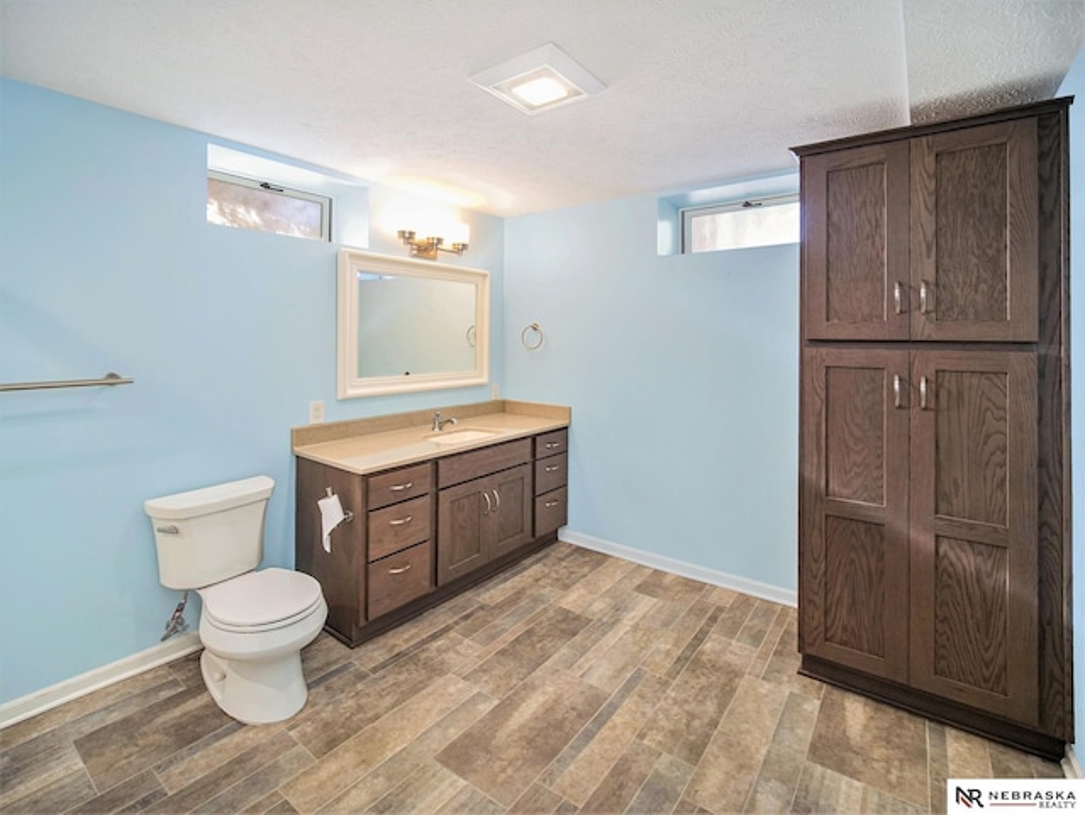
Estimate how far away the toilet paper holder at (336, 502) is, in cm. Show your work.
Edge pixels: (325, 488), (351, 520)
Physical size ~ 18.4 cm
Size in the image = sqrt((351 - 325)**2 + (520 - 488)**2) = 41 px
Focal length ~ 550 px
Depth = focal length * physical size / size in the image = 550 * 18.4 / 41 = 246.8 cm
